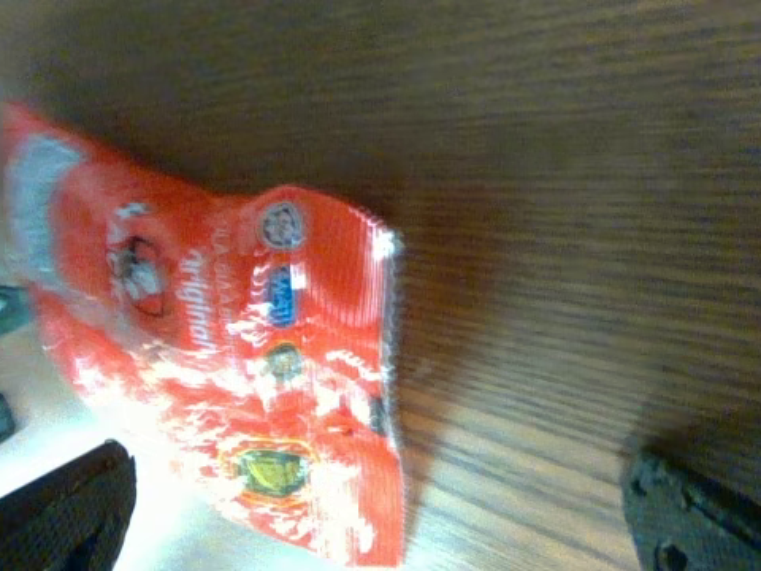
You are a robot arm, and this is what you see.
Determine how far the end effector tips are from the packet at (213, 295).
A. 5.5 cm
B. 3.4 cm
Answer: A
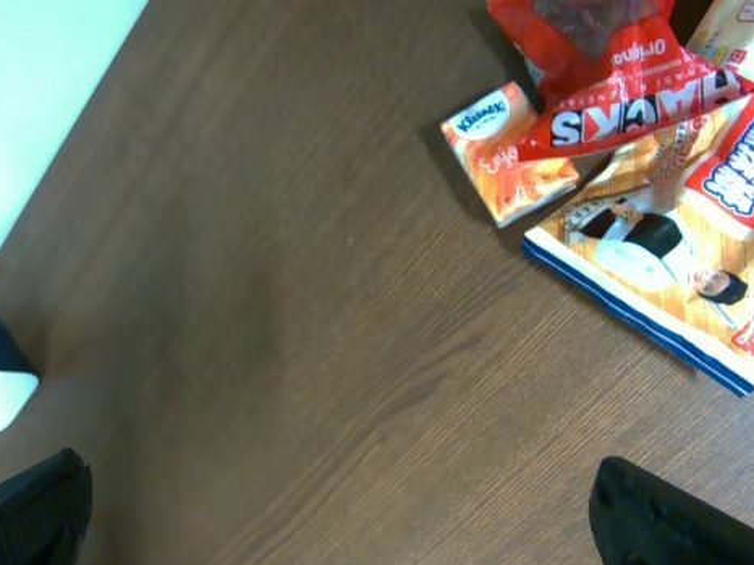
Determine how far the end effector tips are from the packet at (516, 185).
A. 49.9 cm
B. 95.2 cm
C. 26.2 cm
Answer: C
